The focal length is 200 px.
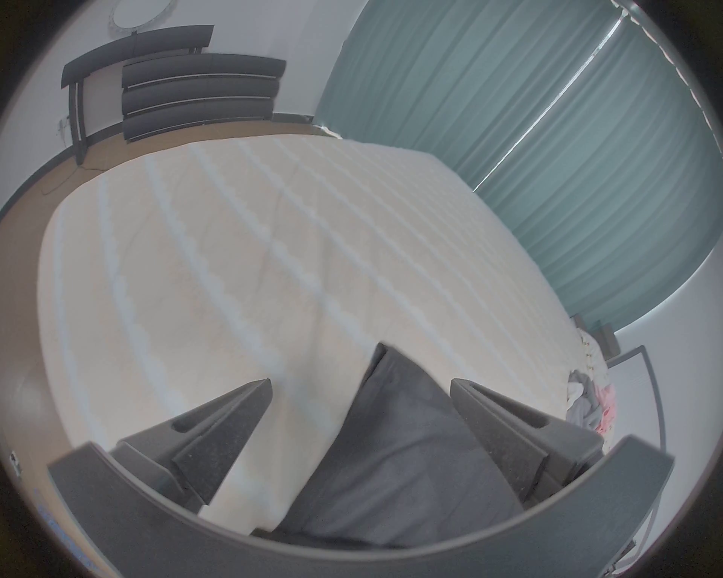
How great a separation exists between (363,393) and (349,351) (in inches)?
1.58

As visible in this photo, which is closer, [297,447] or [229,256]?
[297,447]

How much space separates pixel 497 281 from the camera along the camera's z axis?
42.2 centimetres

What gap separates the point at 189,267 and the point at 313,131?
2.06 m

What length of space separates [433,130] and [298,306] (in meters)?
1.59

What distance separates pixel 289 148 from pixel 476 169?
1.32m

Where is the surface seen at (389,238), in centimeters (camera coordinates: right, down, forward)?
(4.5, -7.8, 29.5)

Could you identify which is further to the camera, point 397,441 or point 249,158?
point 249,158

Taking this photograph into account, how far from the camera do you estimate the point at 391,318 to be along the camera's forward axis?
0.22 m

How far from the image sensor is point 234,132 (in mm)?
1048

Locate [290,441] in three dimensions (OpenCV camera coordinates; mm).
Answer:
(-52, 113, 117)

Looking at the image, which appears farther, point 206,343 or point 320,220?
point 320,220

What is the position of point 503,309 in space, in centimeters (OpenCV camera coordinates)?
(31.2, 4.5, 36.7)

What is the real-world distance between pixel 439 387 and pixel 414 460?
0.255ft

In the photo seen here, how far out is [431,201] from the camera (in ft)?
1.58

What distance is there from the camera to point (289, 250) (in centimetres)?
20.3

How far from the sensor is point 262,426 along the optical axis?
114 millimetres

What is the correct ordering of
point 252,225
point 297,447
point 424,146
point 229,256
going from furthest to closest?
point 424,146
point 252,225
point 229,256
point 297,447

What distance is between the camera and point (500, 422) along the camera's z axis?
5.2cm

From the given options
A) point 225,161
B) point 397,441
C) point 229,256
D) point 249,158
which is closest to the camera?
point 397,441

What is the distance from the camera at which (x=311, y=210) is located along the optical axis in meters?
0.25

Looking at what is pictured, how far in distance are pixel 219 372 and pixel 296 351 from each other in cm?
6.3

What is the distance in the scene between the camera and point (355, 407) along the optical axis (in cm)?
14.8
